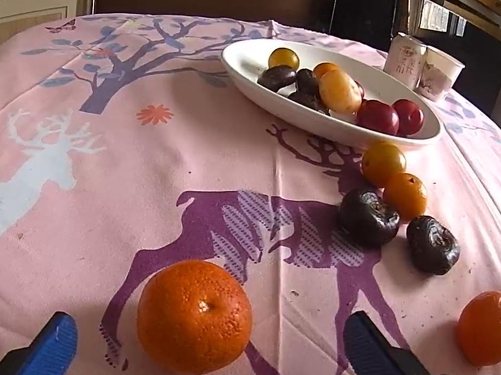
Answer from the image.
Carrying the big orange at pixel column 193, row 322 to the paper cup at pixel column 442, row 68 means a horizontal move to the right in the frame.
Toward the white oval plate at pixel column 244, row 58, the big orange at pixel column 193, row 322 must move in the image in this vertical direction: up.
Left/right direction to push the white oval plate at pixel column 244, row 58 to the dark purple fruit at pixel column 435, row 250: right.
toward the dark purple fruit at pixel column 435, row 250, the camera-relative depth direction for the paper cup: closer
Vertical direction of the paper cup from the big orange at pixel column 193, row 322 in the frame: up
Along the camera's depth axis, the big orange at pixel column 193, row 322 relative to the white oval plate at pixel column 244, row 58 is closer.
